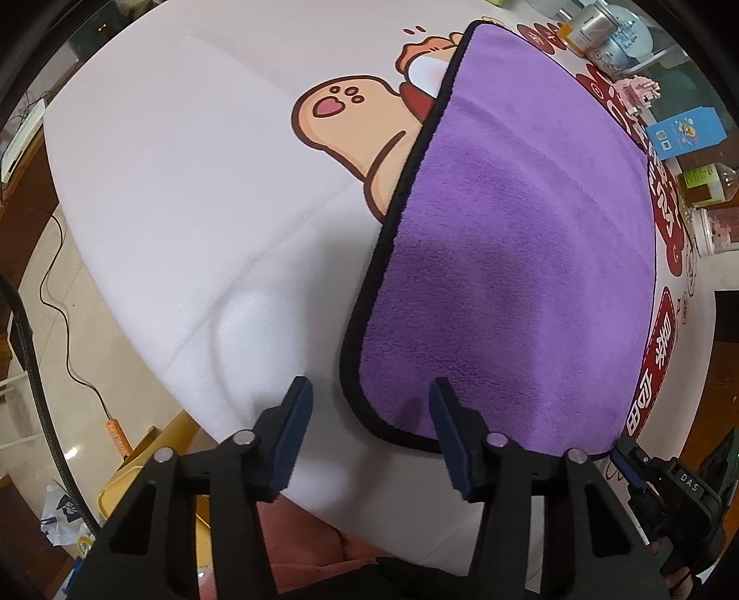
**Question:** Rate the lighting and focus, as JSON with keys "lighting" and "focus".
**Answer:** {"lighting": "adequate indoor light with soft shadows", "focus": "mostly clear, slightly soft"}

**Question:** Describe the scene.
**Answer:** A purple cloth with a black border lies on a white surface printed with a cartoon paw and red designs. Dark gripper fingers reach in from the bottom edge, and another gripper marked "DAS" is at the lower right. Assorted containers and a blue box sit near the upper right, with a tiled floor visible at the left.

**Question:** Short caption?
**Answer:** Gripper above a purple cloth on a white table

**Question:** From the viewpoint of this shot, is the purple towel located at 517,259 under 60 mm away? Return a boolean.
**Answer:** False

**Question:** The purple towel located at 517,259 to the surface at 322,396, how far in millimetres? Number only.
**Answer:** 127

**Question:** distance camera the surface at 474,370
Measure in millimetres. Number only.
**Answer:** 138

